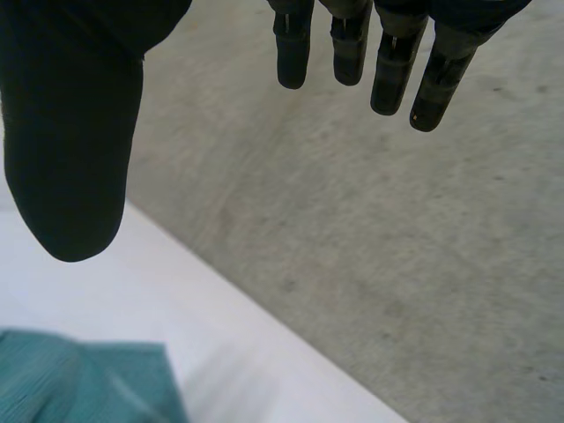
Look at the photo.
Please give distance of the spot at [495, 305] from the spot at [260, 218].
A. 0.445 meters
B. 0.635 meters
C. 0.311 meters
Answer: A. 0.445 meters
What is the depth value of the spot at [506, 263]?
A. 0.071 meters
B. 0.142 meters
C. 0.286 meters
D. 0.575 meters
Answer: D. 0.575 meters
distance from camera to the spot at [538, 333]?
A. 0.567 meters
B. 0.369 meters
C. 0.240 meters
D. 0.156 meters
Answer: A. 0.567 meters
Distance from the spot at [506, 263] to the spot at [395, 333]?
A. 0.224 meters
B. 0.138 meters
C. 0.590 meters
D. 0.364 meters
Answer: A. 0.224 meters
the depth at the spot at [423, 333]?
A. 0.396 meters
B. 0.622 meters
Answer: B. 0.622 meters
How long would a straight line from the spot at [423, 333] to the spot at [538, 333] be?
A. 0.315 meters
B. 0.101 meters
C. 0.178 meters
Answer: C. 0.178 meters
